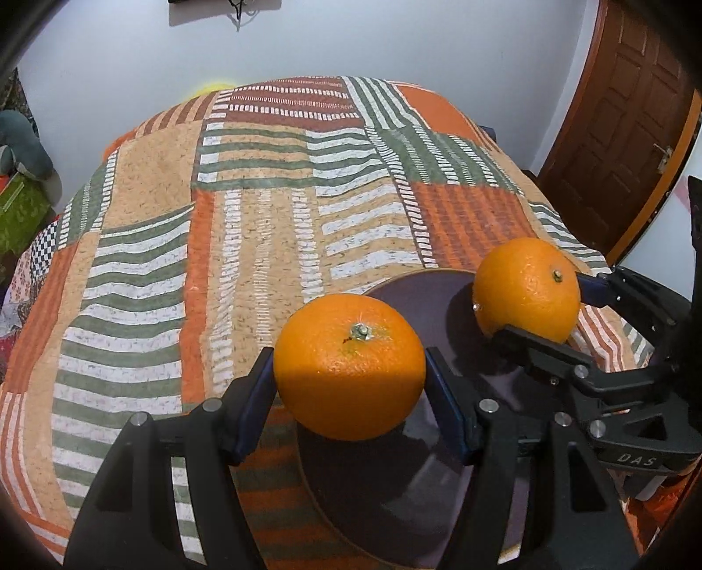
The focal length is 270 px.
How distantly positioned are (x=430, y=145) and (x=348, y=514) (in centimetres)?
36.7

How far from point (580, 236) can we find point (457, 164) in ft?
5.972

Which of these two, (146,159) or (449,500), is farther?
(146,159)

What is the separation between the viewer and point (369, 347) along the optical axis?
0.301ft

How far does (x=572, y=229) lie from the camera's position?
4.641 ft

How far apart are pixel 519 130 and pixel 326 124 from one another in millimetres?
1730

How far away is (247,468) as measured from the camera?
108mm

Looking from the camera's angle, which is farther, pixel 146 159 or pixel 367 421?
pixel 146 159

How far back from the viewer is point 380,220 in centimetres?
22.1

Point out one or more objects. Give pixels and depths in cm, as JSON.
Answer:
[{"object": "striped patchwork bedspread", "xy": [246, 228], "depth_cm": 21.4}, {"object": "dark purple plate", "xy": [395, 495], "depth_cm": 10.7}]

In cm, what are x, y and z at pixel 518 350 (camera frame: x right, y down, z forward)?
(7.6, 3.1, 10.4)

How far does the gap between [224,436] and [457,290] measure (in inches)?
6.16

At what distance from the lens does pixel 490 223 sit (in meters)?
0.252

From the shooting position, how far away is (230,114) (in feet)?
0.819

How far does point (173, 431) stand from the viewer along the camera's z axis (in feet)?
0.200

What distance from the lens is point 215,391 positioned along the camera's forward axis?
13.1 centimetres

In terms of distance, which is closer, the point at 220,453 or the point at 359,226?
the point at 220,453

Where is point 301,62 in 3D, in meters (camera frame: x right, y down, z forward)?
(-0.195, -0.842, 0.762)
